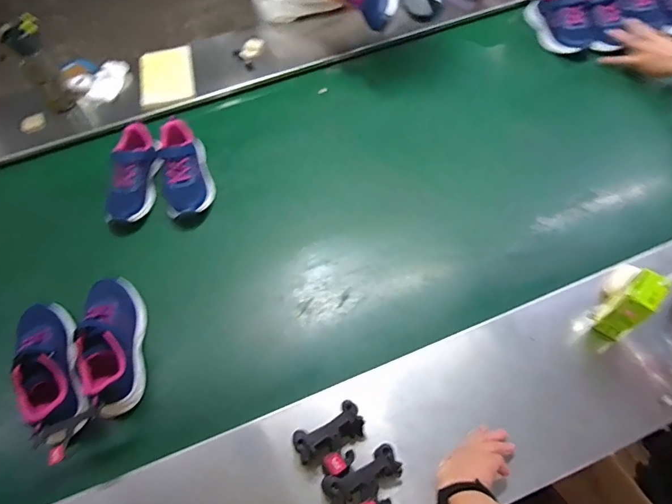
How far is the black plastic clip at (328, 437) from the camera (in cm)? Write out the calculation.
Edges: (297, 454), (362, 416)
Physical span across the view ≈ 10.7 cm
Span in pixels = √((362 − 297)² + (454 − 416)²) = 75 px
Focal length ≈ 430 px
Distance from the camera = focal length × physical span / span in pixels = 430 × 10.7 / 75 = 61.3 cm
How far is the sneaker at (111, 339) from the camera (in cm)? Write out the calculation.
Edges: (113, 277), (112, 418)
Physical span across the view ≈ 23.5 cm
Span in pixels = √((113 − 112)² + (418 − 277)²) = 141 px
Distance from the camera = focal length × physical span / span in pixels = 430 × 23.5 / 141 = 71.7 cm
